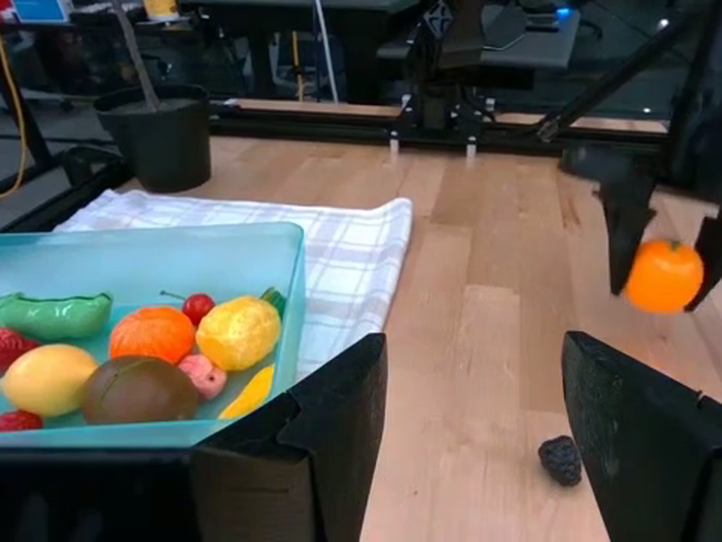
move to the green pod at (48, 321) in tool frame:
27.8 centimetres to the left, then 9.2 centimetres down, then 21.5 centimetres forward.
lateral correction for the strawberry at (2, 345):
Left.
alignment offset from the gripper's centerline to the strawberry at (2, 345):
29.2 centimetres to the left, then 9.8 centimetres down.
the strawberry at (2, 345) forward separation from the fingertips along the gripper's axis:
18.9 centimetres.
